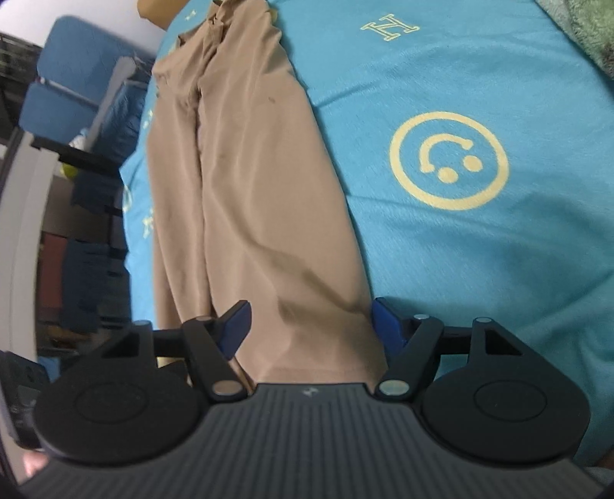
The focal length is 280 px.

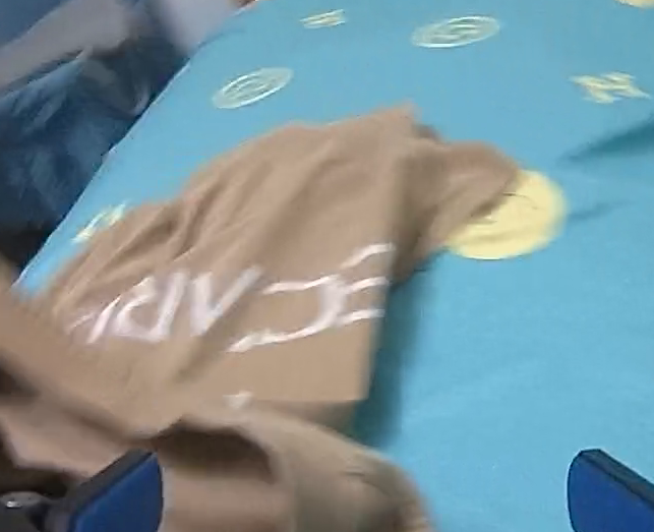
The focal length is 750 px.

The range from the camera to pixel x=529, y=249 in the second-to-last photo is 12cm.
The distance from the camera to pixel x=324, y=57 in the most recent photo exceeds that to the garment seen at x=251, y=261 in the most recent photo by 33cm.
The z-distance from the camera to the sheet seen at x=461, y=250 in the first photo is 14cm.
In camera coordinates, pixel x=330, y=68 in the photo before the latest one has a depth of 23cm.
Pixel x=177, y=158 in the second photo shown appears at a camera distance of 63cm.
